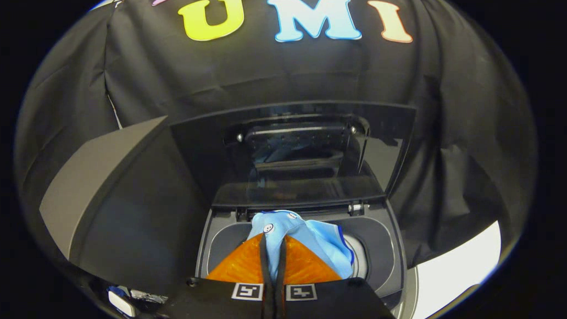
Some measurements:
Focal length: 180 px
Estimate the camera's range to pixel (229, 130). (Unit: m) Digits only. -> 0.231
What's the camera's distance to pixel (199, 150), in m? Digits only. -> 0.251
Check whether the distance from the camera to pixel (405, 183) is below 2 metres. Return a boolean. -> True
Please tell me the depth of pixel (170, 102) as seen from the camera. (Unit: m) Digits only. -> 0.691
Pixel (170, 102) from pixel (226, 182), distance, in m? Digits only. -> 0.691
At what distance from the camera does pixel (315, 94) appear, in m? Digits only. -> 0.715
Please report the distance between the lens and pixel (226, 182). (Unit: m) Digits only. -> 0.294
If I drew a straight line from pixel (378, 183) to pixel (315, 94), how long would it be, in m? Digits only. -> 0.567
